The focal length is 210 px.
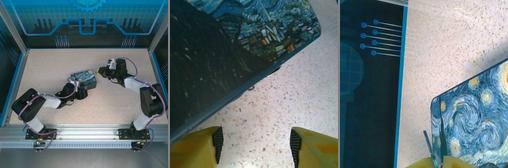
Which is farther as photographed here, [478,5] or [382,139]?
[382,139]

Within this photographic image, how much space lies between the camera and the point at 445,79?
428 millimetres

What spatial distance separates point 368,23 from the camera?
29.78 inches

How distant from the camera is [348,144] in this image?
0.726m

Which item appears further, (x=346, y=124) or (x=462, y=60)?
(x=346, y=124)

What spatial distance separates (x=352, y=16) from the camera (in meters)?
0.736

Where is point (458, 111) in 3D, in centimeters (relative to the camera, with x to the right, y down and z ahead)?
(3.8, 3.0, 22.6)

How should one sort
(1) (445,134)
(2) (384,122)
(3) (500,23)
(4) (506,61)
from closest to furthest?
(4) (506,61) < (1) (445,134) < (3) (500,23) < (2) (384,122)

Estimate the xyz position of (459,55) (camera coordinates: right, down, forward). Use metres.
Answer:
(0.065, -0.051, 0.380)

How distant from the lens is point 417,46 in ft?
1.959

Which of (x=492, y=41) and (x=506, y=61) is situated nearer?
(x=506, y=61)

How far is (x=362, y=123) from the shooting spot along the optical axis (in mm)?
745

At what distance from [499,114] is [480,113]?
0.025 m

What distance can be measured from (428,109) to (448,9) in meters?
0.223

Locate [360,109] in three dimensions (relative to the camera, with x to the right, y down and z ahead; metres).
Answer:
(-0.220, 0.088, 0.744)

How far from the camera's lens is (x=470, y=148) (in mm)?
200

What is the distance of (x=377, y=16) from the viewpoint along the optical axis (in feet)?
2.517

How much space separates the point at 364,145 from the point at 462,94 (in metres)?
0.617

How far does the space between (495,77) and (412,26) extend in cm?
51.7

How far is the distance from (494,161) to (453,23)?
30.3 centimetres

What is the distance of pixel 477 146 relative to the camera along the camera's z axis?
191mm

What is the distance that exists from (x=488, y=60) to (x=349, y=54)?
1.819 ft

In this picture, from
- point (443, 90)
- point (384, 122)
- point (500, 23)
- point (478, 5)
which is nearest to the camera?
point (500, 23)
